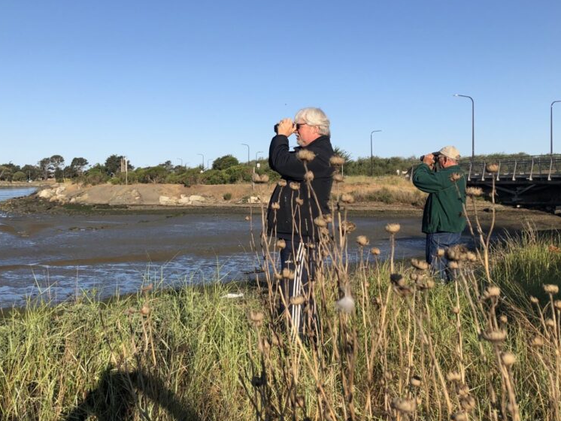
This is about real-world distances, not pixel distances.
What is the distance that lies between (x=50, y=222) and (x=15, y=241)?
7.40m

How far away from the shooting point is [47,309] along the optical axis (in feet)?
14.8

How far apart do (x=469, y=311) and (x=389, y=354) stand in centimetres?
143

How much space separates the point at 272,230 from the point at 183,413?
1.13 meters

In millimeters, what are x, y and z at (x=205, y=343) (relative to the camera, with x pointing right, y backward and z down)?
(-494, -3751, 877)

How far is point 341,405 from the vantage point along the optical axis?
6.39 ft

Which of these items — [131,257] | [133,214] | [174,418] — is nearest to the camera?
[174,418]

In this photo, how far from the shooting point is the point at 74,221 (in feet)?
87.1

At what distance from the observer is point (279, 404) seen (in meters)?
1.80

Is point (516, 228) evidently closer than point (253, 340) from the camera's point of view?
No

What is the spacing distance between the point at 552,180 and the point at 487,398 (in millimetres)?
21574

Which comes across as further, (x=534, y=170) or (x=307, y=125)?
(x=534, y=170)

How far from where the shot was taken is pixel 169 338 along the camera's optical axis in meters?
3.91

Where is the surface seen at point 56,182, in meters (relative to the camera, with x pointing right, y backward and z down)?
(-24.06, -59.64, -3.01)

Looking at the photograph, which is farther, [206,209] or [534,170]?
[206,209]

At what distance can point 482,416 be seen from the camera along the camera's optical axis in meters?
2.53

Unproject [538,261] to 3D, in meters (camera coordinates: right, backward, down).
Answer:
(3.09, -6.99, 0.60)

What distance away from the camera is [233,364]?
3241 millimetres

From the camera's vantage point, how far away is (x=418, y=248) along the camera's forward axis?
17203mm

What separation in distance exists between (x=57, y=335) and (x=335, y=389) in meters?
2.08

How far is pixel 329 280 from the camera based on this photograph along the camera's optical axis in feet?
8.03

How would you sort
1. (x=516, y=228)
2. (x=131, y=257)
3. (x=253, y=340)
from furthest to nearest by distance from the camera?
1. (x=516, y=228)
2. (x=131, y=257)
3. (x=253, y=340)

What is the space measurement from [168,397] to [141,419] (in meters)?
0.23
